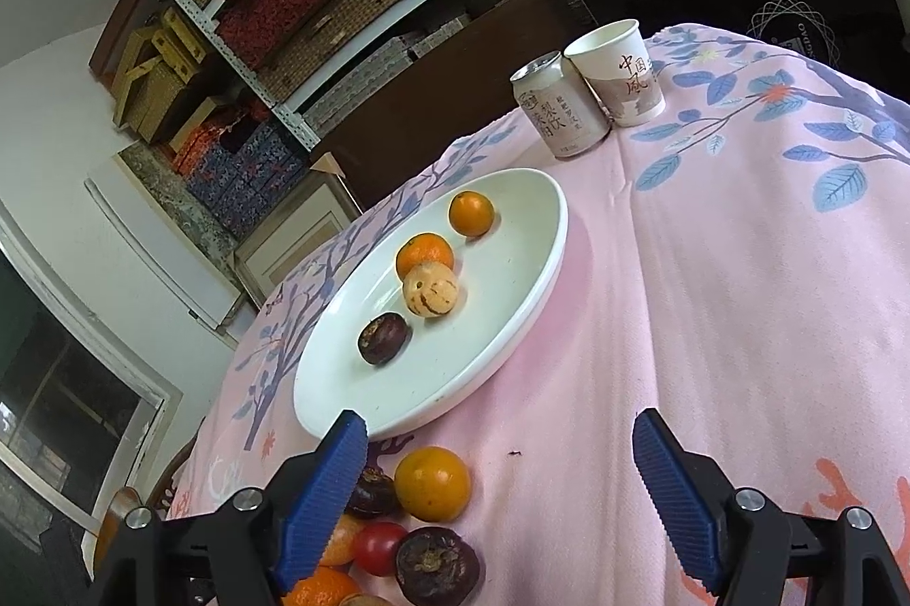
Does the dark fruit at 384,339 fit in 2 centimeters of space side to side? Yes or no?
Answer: No
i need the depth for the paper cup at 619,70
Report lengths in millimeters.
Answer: Somewhere near 297 millimeters.
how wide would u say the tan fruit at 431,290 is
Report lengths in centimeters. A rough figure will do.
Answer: Close to 4 centimeters.
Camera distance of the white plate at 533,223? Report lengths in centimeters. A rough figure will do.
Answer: Around 31 centimeters.
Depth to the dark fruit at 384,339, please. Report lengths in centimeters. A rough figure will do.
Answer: 30 centimeters, roughly.
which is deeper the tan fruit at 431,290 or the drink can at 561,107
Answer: The drink can is more distant.
